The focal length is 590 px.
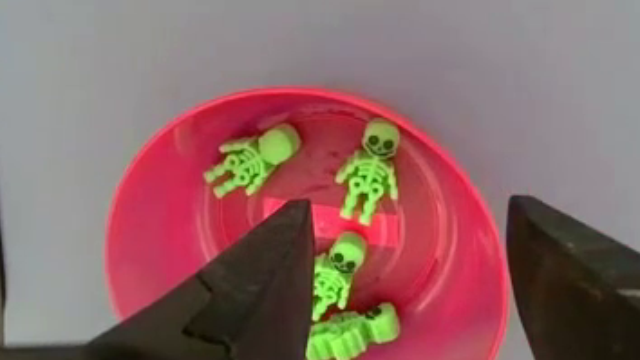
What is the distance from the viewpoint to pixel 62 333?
255mm

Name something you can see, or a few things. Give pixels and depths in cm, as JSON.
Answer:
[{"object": "pink bowl", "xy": [165, 198], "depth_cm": 19.5}]

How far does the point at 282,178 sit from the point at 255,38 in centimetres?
4.8

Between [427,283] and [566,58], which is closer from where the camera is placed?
[566,58]

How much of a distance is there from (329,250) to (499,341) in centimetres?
6.5

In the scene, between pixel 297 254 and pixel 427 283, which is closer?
pixel 297 254

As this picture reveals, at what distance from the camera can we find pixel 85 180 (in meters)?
0.227

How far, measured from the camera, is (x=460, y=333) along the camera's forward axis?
0.613 ft

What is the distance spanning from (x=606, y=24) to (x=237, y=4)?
0.116m

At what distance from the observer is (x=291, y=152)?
19.2 cm

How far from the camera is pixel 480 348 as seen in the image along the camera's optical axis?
6.75 inches

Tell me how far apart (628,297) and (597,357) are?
1.1 centimetres

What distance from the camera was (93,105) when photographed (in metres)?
0.216

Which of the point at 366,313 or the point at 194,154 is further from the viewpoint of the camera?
the point at 366,313

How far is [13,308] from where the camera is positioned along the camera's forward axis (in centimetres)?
25.6

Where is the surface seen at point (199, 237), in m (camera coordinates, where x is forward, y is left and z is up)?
(0.216, 0.043, -0.020)

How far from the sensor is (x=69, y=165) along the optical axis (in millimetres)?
226

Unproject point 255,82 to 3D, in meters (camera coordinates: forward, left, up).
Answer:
(0.199, 0.022, 0.033)
